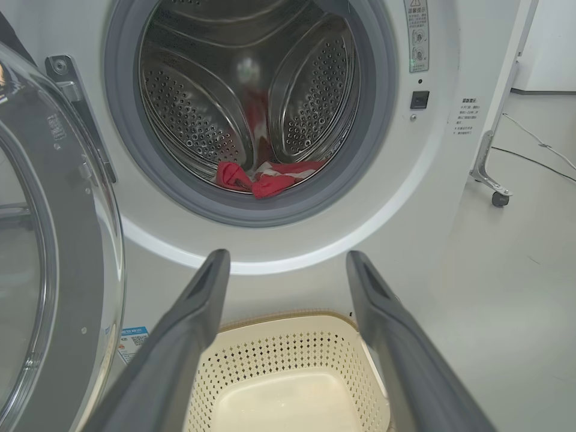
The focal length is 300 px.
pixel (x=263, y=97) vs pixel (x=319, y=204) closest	pixel (x=319, y=204)
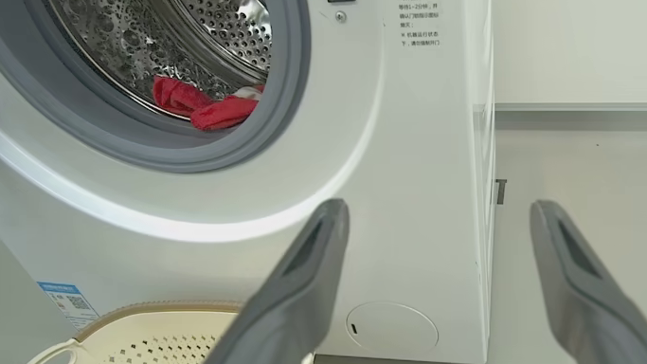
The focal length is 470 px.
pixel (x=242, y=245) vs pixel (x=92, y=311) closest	pixel (x=242, y=245)
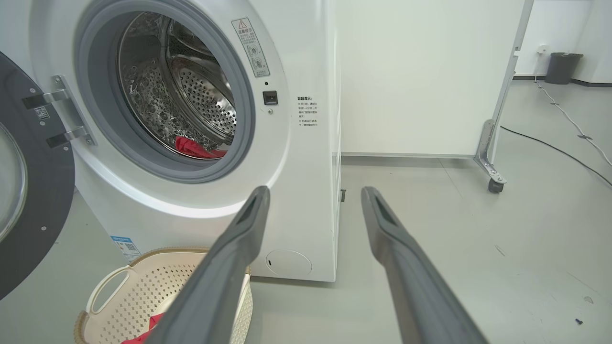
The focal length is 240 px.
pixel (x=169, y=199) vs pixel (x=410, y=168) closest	pixel (x=169, y=199)
